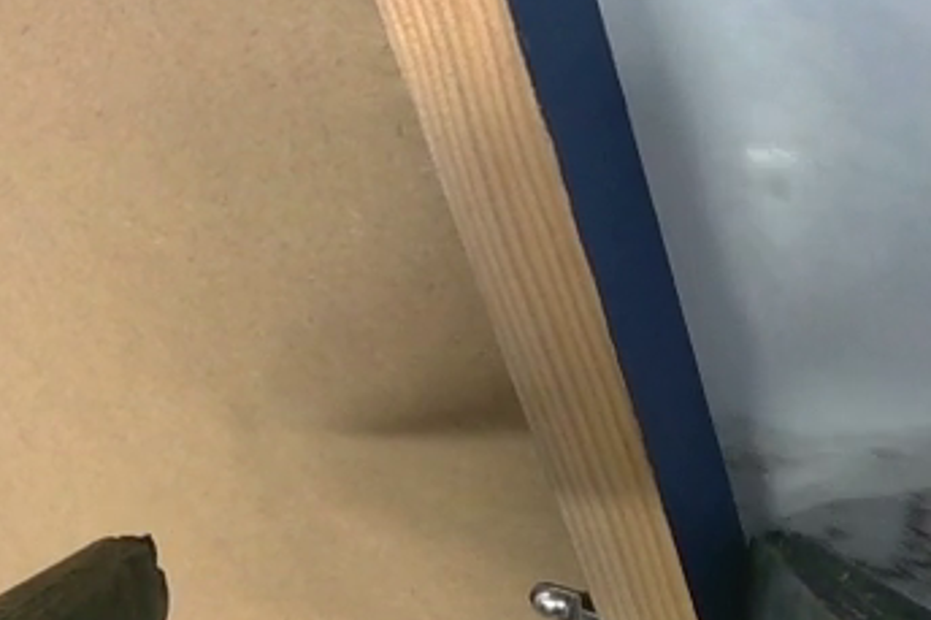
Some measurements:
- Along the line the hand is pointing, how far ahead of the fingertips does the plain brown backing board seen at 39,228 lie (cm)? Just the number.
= 6.5
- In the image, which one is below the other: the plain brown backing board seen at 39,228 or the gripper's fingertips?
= the gripper's fingertips
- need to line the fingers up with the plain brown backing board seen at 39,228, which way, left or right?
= left
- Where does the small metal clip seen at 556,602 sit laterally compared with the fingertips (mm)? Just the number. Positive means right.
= 16
